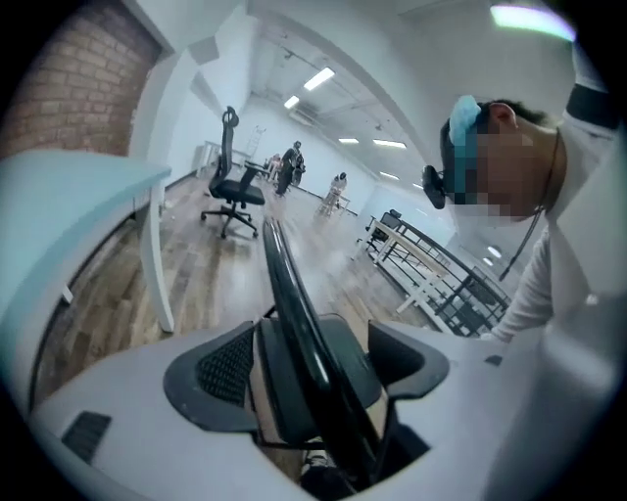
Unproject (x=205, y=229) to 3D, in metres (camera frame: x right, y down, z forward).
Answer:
(-1.142, -0.224, 1.354)

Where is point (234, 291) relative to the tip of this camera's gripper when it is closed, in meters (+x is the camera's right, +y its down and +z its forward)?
(-0.576, 0.238, 0.864)

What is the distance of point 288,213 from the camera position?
10.283ft

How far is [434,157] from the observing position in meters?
1.906

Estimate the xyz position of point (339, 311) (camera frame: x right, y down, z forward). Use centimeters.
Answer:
(23.7, 56.9, 131.2)

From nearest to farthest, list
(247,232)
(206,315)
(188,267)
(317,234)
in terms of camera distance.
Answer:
1. (206,315)
2. (188,267)
3. (247,232)
4. (317,234)

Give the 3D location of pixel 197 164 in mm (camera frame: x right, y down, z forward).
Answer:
(-2691, -1991, 2629)

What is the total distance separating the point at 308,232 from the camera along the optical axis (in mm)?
2717

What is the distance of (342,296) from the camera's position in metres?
1.544

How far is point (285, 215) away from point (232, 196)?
1.630 meters

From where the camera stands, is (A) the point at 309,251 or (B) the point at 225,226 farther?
(A) the point at 309,251

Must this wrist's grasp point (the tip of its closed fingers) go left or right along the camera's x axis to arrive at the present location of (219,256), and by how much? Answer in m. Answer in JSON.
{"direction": "left", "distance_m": 0.826}

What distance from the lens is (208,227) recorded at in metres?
1.411

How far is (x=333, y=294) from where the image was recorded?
4.952 ft

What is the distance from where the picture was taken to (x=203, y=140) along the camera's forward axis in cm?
237.3

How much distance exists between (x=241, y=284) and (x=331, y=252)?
64.01 inches

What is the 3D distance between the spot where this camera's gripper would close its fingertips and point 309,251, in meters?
1.948

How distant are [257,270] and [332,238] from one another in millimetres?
2092

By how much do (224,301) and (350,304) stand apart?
116.1cm

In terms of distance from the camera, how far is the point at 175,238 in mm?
1044

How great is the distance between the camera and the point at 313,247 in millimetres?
2260

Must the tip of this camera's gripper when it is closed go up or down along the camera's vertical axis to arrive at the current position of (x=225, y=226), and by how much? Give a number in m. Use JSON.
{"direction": "up", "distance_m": 0.306}

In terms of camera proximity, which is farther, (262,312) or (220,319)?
(262,312)

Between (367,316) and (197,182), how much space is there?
11.728ft

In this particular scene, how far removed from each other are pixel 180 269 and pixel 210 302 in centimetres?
36.3

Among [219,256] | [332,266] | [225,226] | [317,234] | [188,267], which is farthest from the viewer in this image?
[317,234]

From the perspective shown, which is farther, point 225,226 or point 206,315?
point 225,226
